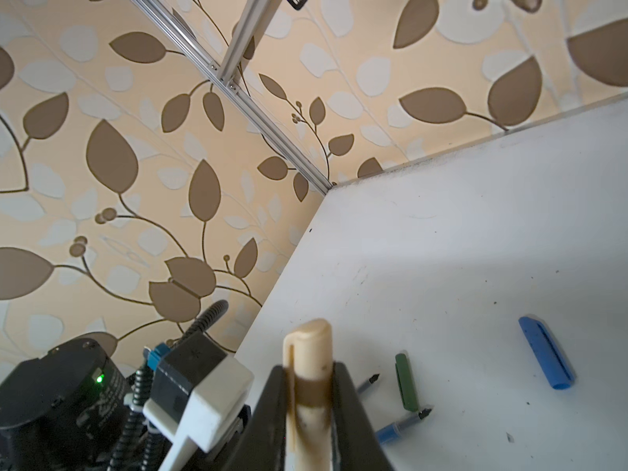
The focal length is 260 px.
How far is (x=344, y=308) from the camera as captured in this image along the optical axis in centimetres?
46.3

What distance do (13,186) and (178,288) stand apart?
14.39 inches

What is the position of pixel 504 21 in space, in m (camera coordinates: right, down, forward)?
(0.248, -0.263, 0.344)

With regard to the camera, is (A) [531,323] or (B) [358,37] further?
(B) [358,37]

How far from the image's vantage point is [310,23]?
0.475 m

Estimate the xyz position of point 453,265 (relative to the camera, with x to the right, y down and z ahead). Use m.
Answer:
(0.186, 0.037, 0.358)

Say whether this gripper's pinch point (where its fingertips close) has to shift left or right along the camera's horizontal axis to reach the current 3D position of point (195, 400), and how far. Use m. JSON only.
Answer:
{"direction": "left", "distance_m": 0.056}

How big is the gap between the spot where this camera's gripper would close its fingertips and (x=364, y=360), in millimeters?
308

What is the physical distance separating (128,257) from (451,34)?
74.2cm

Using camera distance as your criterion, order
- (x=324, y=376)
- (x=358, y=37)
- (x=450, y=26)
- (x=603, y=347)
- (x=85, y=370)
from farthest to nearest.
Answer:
(x=358, y=37)
(x=450, y=26)
(x=603, y=347)
(x=85, y=370)
(x=324, y=376)

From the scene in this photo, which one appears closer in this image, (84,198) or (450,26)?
(450,26)

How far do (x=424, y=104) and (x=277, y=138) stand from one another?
43.2 cm

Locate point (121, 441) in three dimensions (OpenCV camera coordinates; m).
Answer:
(-0.109, 0.109, 0.149)

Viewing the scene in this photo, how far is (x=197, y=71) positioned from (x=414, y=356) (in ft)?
2.602

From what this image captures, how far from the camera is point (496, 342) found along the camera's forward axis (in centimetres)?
27.2

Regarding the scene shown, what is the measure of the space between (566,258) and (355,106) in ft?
1.457

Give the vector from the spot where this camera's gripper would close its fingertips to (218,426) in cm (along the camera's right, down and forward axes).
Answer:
(-4.4, 4.0, 3.5)

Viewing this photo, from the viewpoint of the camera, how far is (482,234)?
351 mm

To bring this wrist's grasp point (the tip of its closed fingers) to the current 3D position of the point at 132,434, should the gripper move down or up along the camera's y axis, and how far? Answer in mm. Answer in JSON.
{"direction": "down", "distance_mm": 59}

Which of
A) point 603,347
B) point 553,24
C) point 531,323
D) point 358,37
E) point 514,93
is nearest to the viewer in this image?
point 603,347

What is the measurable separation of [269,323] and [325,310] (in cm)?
18.7

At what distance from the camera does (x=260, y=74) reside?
642mm

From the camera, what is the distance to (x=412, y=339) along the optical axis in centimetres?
33.8

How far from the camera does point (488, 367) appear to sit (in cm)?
26.4

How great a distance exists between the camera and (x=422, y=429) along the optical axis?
0.275 metres

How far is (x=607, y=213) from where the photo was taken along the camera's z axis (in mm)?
266

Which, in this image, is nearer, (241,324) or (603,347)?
(603,347)
